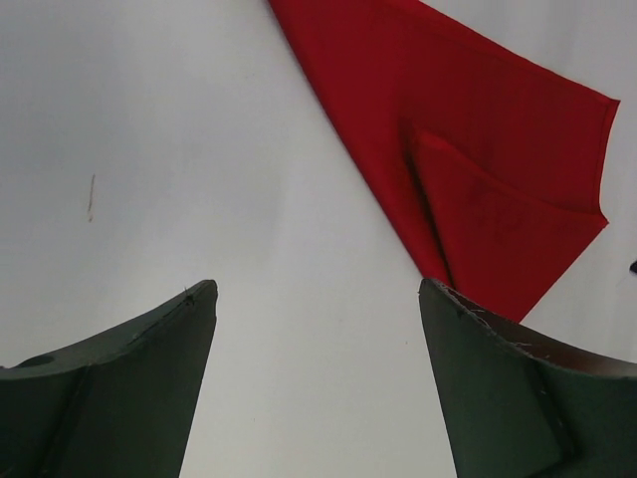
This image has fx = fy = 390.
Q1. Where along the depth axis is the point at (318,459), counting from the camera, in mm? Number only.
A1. 311

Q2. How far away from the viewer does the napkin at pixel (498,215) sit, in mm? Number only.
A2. 368

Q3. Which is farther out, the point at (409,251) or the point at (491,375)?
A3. point at (409,251)

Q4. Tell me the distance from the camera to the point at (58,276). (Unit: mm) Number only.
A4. 211

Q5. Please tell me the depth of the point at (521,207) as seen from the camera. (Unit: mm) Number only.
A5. 384

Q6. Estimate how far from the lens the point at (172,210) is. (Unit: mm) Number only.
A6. 234

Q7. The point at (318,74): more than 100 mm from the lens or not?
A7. Yes.

